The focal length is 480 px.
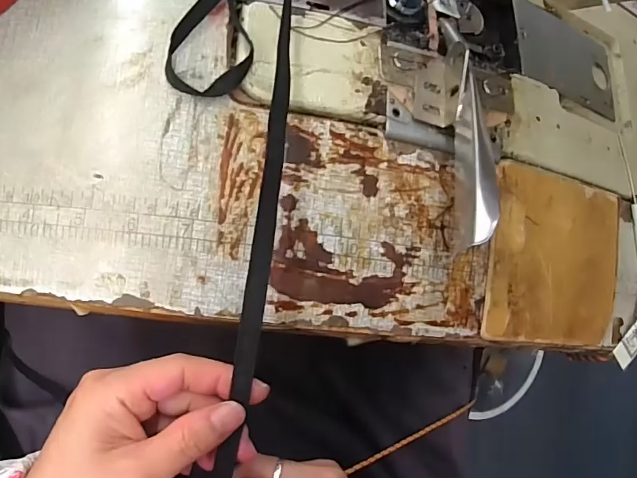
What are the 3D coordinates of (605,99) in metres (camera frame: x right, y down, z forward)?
(0.226, -0.107, 0.312)

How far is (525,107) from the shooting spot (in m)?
0.28

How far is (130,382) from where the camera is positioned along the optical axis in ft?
0.60

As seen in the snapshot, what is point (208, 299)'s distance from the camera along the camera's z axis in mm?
216

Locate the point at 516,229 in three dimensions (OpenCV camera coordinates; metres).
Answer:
(0.117, -0.007, 0.266)

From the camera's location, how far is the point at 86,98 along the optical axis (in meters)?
0.20

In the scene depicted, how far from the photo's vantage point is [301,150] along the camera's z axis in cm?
23.4

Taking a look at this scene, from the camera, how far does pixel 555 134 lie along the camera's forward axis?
0.28 metres

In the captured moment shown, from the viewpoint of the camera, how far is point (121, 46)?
0.21m

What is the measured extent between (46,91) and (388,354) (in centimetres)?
35.4

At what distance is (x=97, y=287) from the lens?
0.663 feet

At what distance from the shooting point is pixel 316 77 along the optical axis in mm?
235

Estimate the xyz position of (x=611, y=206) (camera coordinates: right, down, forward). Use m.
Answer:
(0.210, -0.026, 0.295)

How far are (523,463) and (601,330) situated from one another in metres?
1.50
